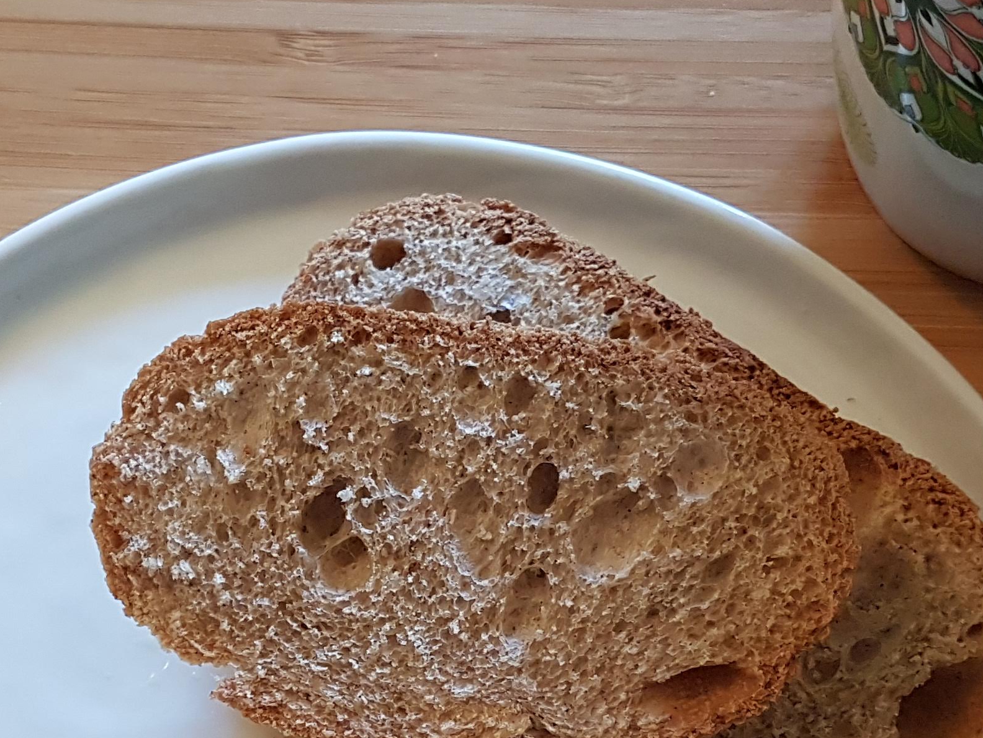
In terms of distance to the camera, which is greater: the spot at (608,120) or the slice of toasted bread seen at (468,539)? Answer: I think the spot at (608,120).
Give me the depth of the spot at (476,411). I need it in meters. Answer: I'd estimate 0.242 m.
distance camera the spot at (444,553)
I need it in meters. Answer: The spot at (444,553) sits about 0.243 m away.
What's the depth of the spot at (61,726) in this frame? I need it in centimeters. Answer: Looks like 26.1 cm.
